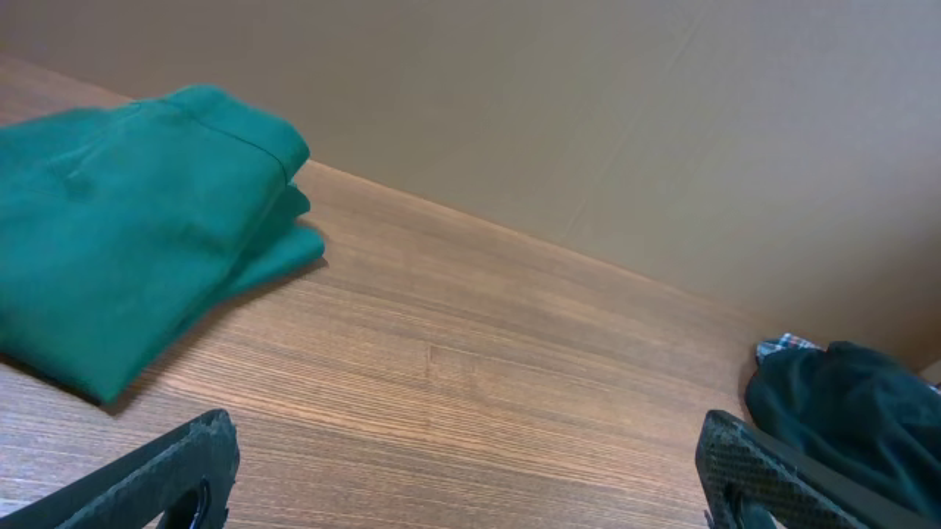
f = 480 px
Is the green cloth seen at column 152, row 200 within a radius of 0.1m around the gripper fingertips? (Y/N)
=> N
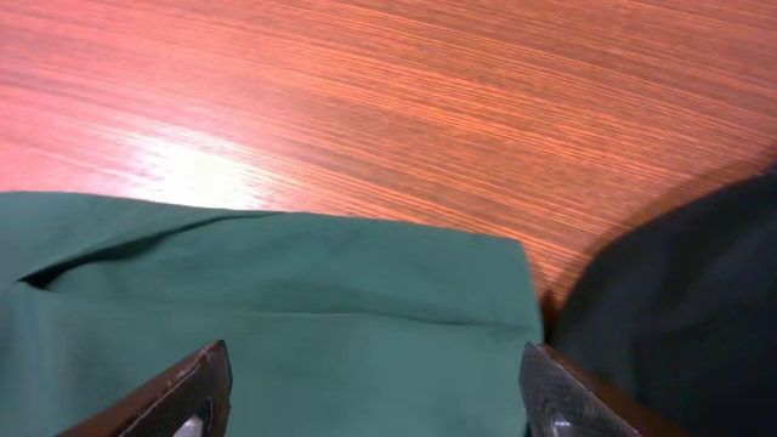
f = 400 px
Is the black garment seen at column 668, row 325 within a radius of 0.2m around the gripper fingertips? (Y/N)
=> Y
